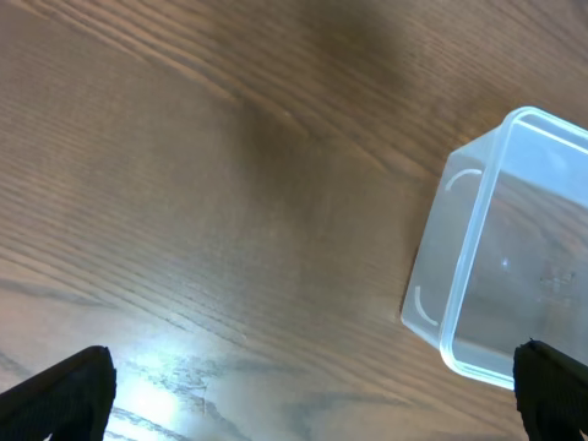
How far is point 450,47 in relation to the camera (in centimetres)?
35.4

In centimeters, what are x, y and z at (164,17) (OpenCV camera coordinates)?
(-10.0, -15.8, 31.8)

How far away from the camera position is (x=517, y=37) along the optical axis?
0.365 meters

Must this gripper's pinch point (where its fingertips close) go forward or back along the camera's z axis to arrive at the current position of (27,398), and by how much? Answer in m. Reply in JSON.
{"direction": "back", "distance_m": 0.022}

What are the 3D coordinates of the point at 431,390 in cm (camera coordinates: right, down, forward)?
(12.1, 14.9, 33.8)

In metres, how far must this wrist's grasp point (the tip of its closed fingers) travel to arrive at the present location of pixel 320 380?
0.249

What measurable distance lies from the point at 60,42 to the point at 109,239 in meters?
0.150

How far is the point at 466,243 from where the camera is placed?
0.826ft

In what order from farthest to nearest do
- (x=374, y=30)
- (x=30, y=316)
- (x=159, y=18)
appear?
(x=374, y=30) > (x=159, y=18) > (x=30, y=316)

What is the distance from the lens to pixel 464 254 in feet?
0.821

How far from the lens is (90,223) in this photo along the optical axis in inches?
11.97

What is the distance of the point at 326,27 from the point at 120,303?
0.905 ft

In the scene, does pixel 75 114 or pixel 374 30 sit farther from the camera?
pixel 374 30

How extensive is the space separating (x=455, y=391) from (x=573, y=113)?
11.59 inches

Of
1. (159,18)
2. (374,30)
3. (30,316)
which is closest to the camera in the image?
(30,316)

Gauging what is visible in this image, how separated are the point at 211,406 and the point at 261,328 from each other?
0.069 m

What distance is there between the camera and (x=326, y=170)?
33.2cm

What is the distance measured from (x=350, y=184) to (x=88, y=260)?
0.685 feet

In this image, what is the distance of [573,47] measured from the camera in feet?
1.226

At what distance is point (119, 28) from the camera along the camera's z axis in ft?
1.026

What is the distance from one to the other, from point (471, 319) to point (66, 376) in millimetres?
339

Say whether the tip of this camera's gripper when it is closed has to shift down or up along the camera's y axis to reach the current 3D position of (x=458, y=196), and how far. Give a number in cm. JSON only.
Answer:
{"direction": "up", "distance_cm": 5.2}

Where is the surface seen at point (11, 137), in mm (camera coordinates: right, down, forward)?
(-200, -59, 299)

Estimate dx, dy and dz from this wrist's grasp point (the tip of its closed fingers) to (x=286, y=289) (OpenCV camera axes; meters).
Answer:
(-0.013, 0.022, 0.228)

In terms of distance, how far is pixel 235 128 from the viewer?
0.322m

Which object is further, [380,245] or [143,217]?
[380,245]
